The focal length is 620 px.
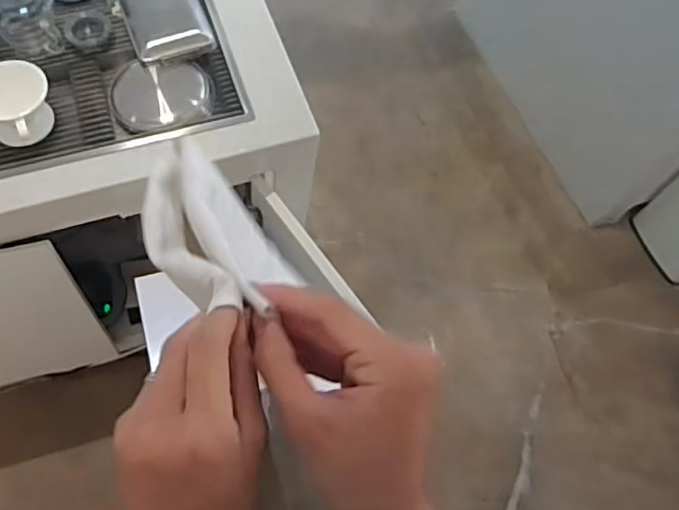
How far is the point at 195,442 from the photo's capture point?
28.4cm

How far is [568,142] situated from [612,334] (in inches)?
25.76

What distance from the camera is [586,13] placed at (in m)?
1.872

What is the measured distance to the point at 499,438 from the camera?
5.355 ft

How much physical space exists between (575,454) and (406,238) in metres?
0.691

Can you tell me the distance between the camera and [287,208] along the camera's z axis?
105.5 cm

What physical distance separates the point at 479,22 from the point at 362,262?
1.079m

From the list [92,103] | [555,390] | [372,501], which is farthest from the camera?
[555,390]

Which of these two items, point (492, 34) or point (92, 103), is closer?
point (92, 103)

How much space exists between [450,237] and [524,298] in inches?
10.23

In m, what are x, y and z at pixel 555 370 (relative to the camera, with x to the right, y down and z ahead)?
(0.546, 0.297, 1.718)

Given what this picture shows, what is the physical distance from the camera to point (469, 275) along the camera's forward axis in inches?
71.65

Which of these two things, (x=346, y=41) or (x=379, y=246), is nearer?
(x=379, y=246)

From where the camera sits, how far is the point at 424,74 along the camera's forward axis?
204.7 cm

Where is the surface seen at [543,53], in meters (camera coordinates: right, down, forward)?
(0.643, -0.649, 2.100)

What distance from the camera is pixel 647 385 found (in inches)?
69.89

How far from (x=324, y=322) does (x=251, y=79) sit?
0.792 metres

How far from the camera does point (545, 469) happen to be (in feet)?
5.290

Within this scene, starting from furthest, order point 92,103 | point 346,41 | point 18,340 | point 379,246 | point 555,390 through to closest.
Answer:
1. point 346,41
2. point 379,246
3. point 555,390
4. point 18,340
5. point 92,103

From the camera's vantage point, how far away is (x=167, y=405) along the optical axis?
298 millimetres

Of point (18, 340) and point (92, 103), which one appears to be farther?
point (18, 340)

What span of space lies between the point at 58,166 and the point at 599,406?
1389 mm

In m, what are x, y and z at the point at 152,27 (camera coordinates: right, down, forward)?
(-0.337, -0.408, 1.067)
